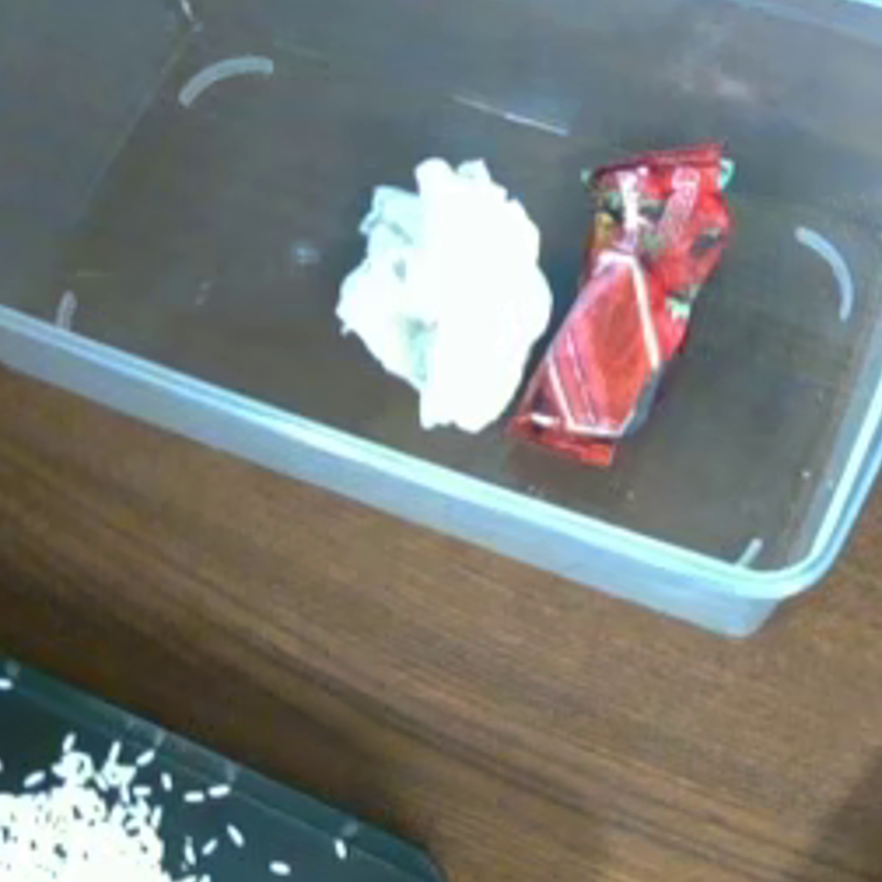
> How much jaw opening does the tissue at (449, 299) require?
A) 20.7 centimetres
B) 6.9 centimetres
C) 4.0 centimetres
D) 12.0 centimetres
B
